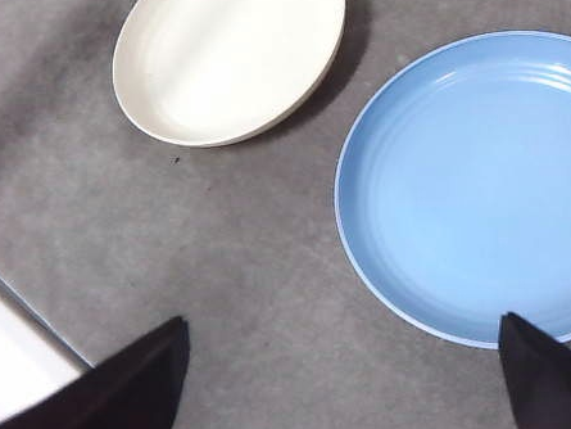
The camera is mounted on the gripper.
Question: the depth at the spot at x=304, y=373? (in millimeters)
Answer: The camera is 359 mm from the spot at x=304, y=373.

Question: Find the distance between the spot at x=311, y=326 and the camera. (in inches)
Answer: It's roughly 14.5 in from the lens.

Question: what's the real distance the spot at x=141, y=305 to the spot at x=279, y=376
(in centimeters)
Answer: Approximately 11.9 cm.

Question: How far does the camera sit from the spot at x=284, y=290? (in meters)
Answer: Close to 0.384 m.

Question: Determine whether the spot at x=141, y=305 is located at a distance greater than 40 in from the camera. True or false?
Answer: false

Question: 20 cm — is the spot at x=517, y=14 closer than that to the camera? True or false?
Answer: false

